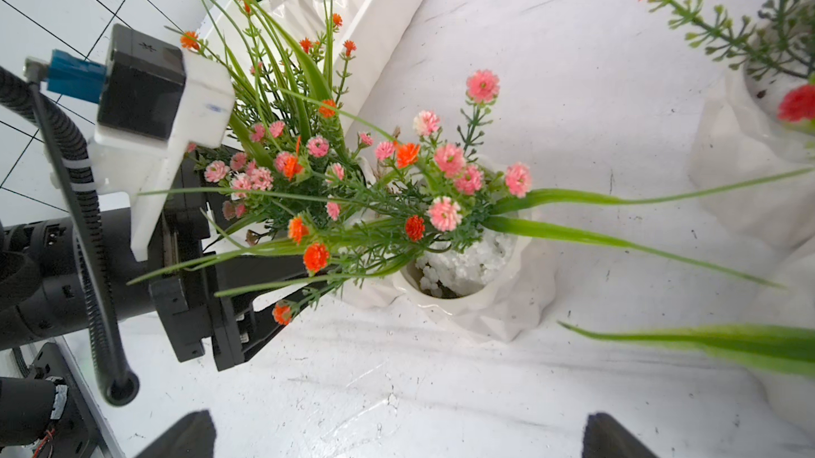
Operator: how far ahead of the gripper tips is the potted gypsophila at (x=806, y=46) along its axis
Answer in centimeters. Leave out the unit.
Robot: 8.6
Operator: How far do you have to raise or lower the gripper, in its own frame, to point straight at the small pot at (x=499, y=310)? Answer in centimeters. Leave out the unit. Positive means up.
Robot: -3.5
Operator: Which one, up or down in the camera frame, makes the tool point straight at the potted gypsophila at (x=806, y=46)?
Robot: up
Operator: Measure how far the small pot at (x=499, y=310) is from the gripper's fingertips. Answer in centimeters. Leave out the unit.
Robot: 10.7
